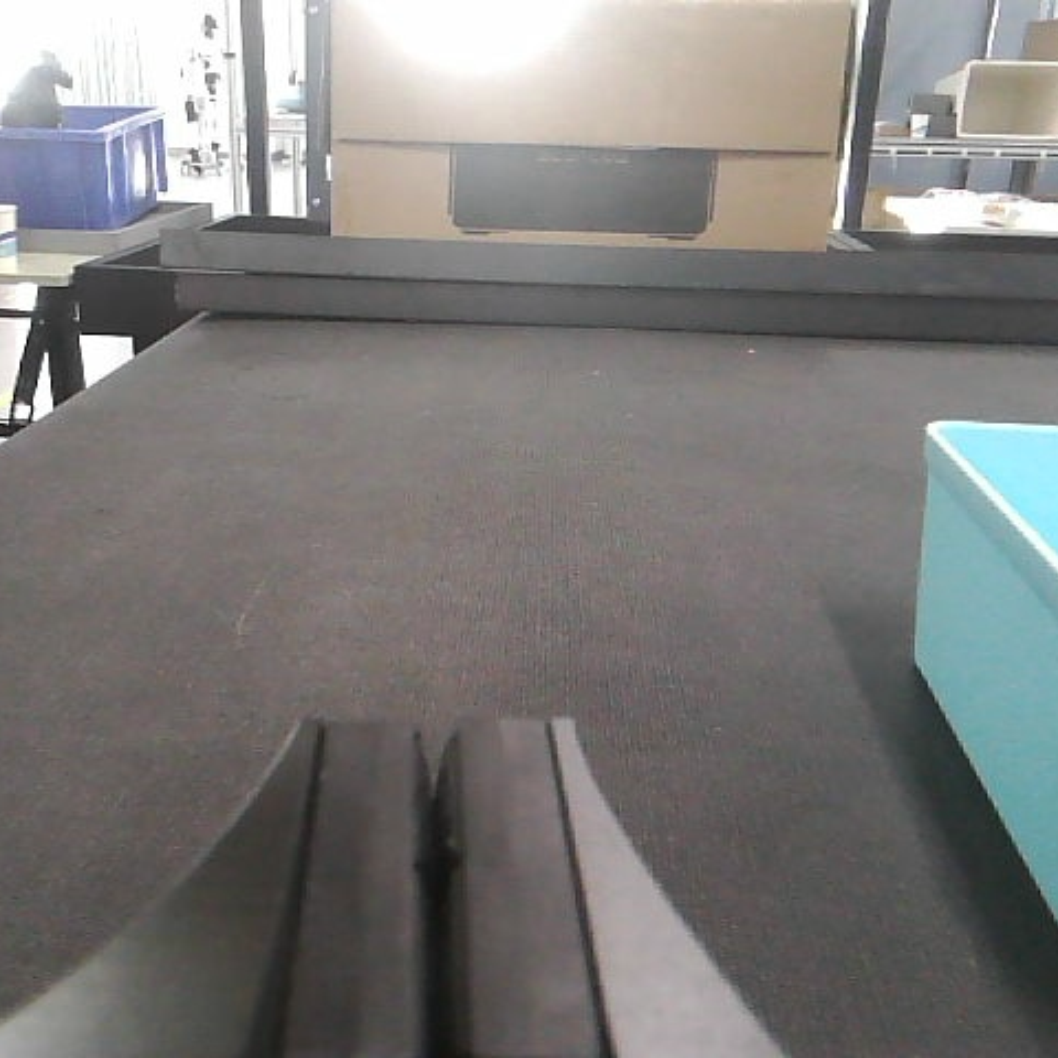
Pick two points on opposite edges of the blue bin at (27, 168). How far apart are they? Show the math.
Physical size ≈ 13.5 cm
Endpoints: (27, 128), (27, 225)
Size in the image = 225 - 128 = 97 px
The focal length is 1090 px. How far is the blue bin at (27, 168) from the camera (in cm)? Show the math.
Depth = focal length · physical size / size in the image = 1090 · 13.5 / 97 = 151.7 cm
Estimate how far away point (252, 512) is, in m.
0.597
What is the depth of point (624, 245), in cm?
98.6
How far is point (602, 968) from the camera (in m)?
0.075
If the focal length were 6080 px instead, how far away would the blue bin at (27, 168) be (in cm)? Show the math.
Depth = focal length · physical size / size in the image = 6080 · 13.5 / 97 = 846.2 cm
